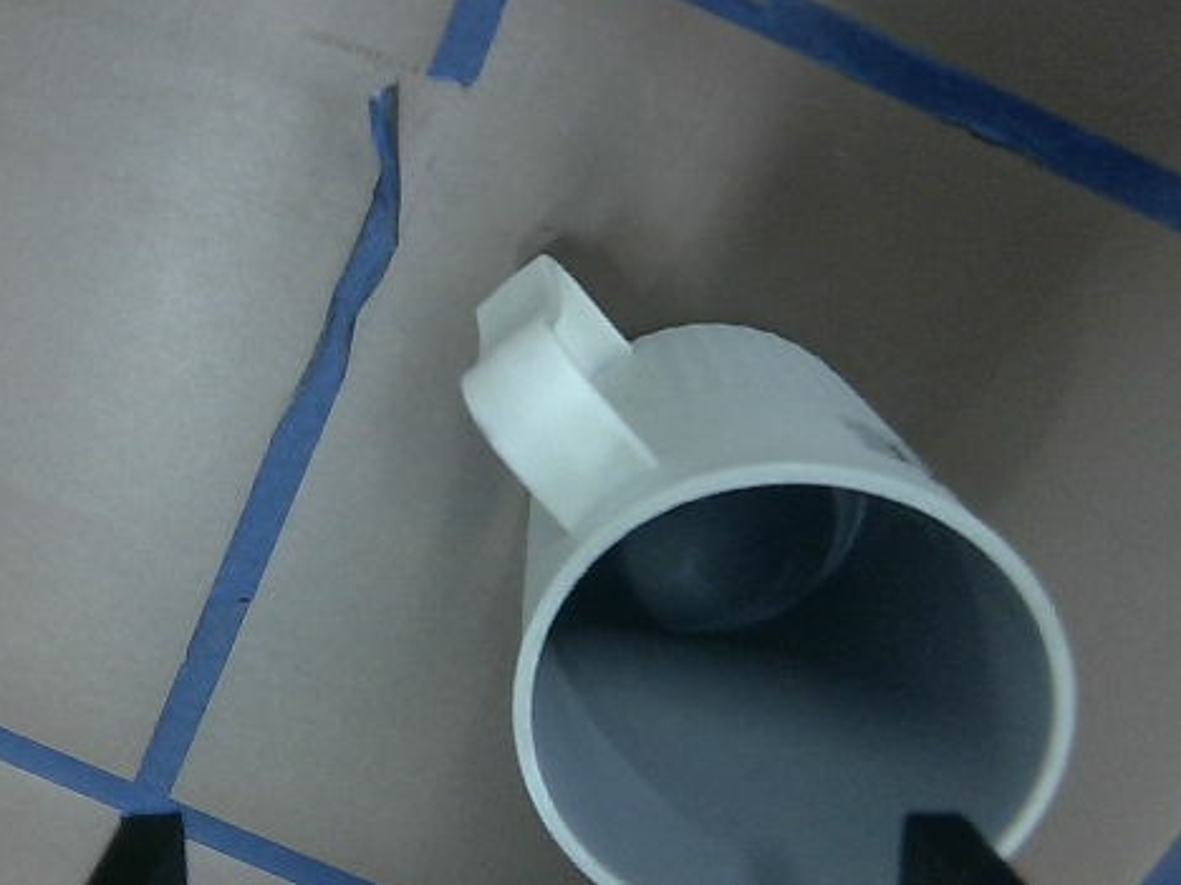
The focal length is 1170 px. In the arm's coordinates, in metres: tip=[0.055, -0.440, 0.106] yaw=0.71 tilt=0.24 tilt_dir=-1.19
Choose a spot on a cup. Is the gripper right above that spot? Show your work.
Cup: pixel (786, 651)
Going straight down, the gripper lands at: (534, 761)
Offset right in the picture ≈ 0.056 m
Offset up in the picture ≈ -0.028 m (measured parallel to the ground, though from here the point appears above the landing spot)
Picture right, in the arm's axes = (cos(yaw), sin(yaw)) = (cos(0.71), sin(0.71)) = (0.758, 0.652)
Picture up, in the arm's axes = (-sin(yaw), cos(yaw)) = (-0.652, 0.758)
Move = offset right × picture right + offset up × picture up = 0.056 × (0.758, 0.652) + (-0.028) × (-0.652, 0.758) = (0.061, 0.015) m
Goal = tip + move = (0.055, -0.440) + (0.061, 0.015) = (0.116, -0.425) m
Distance to move = √(0.061² + 0.015²) = 0.063 m
Lined up (within 0.02 m)? 0.063 ≥ 0.02, so no
